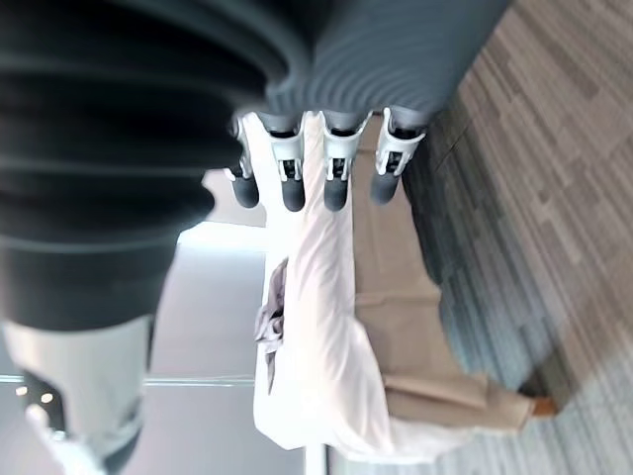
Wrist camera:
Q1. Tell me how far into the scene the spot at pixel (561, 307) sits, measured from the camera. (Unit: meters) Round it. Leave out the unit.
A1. 0.59

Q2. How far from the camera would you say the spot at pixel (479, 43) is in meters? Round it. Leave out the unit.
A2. 0.07

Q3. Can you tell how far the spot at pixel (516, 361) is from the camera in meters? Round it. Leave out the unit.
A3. 0.67

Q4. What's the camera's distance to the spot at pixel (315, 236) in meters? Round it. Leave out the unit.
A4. 0.70

